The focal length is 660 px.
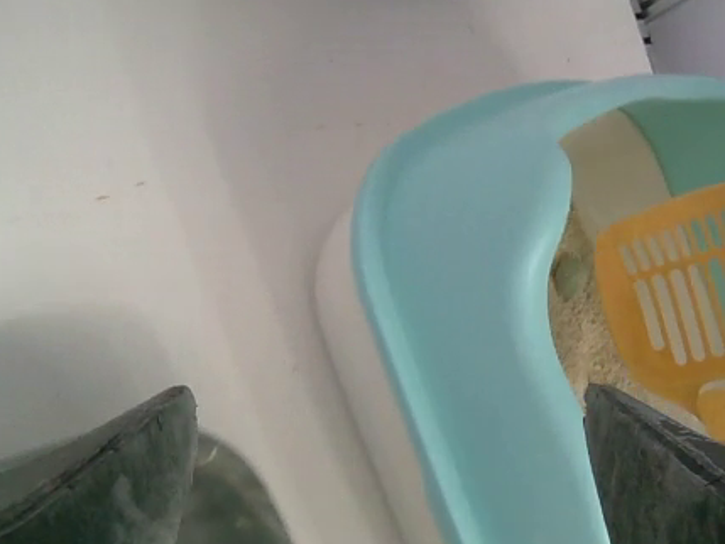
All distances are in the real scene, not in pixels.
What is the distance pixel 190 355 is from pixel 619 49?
1.864 feet

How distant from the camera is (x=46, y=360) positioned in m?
0.32

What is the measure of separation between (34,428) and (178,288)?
0.10 meters

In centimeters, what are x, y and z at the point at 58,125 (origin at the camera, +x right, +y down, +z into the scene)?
(-15.3, -7.3, 34.5)

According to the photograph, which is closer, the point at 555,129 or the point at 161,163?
the point at 555,129

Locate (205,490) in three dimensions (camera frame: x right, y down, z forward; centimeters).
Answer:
(-7.4, 10.4, 30.9)

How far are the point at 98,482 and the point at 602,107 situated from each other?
31.4 centimetres

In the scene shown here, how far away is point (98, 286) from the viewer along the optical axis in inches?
13.26

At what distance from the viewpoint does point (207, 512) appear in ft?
1.05

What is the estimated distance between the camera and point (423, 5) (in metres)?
0.53

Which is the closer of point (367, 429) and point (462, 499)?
point (462, 499)

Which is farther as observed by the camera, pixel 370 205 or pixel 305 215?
pixel 305 215

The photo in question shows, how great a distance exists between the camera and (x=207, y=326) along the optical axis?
0.36 m

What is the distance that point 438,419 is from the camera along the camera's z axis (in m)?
0.32

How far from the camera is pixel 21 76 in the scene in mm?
342

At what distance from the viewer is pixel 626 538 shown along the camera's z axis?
0.384 ft

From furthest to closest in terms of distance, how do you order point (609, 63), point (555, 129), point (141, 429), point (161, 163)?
point (609, 63) > point (161, 163) > point (555, 129) > point (141, 429)

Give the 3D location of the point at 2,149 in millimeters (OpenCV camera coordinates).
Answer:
(-172, -58, 328)

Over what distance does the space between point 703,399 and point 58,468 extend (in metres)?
0.37

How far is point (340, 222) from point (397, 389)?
0.11 meters

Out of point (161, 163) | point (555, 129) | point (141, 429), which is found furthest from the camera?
point (161, 163)

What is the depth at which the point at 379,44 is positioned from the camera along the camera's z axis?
0.49 meters

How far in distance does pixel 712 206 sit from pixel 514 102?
0.422 feet
